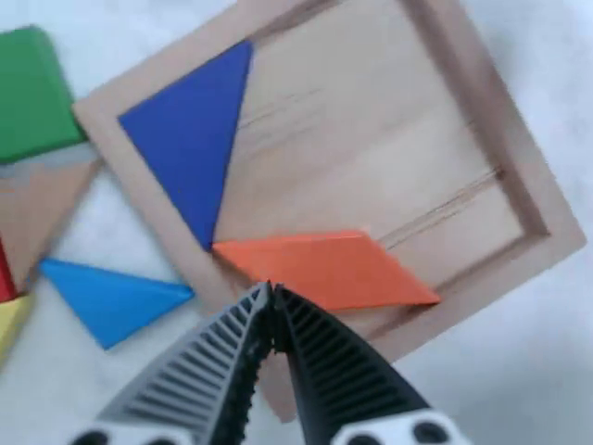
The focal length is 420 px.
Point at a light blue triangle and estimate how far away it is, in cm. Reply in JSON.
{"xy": [111, 297], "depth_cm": 13.2}
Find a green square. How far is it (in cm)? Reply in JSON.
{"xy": [32, 94], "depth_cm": 12.4}
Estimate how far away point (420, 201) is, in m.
0.14
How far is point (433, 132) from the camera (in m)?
0.14
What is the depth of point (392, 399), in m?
0.08
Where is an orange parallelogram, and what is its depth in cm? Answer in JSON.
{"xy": [324, 269], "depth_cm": 13.4}
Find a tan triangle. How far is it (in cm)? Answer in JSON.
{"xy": [37, 205], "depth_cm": 12.8}
